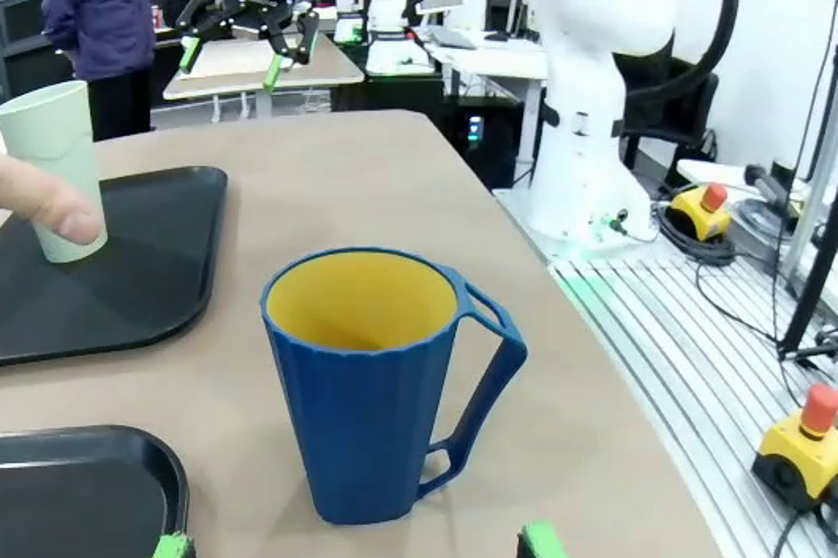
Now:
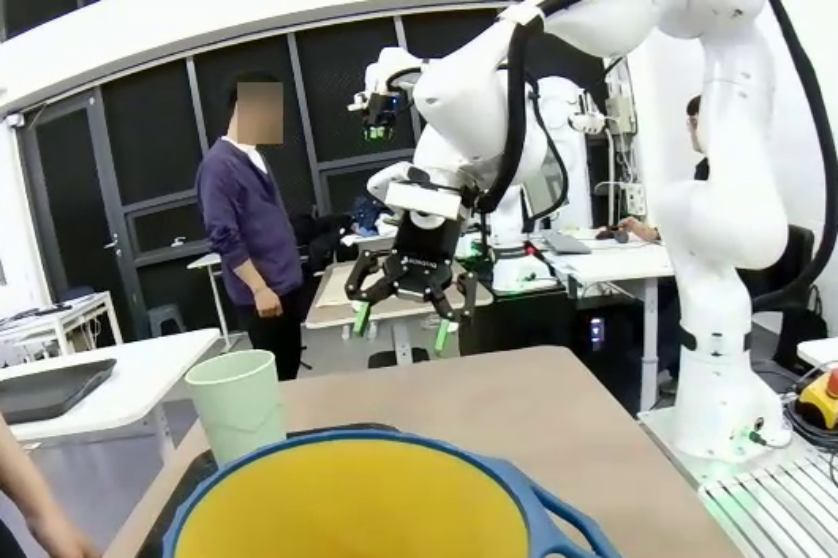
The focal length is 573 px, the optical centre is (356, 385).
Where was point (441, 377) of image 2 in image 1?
[286, 132]
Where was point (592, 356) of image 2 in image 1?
[467, 153]
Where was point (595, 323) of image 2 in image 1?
[474, 121]
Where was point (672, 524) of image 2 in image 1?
[503, 274]
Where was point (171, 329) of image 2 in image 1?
hidden
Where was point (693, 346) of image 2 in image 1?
[555, 123]
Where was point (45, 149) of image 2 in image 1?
out of view
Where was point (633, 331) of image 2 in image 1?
[512, 134]
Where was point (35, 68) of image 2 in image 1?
out of view
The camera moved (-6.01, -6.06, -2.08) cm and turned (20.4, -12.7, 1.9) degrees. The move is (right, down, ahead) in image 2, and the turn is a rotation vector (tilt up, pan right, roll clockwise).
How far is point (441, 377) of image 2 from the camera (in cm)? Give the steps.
Match in image 1: (286, 132)
Lens distortion: too large to triangulate
Depth by eye ≈ 86.0 cm
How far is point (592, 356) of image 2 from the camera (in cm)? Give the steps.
Match in image 1: (467, 153)
Lens distortion: too large to triangulate
Depth by eye ≈ 275.6 cm
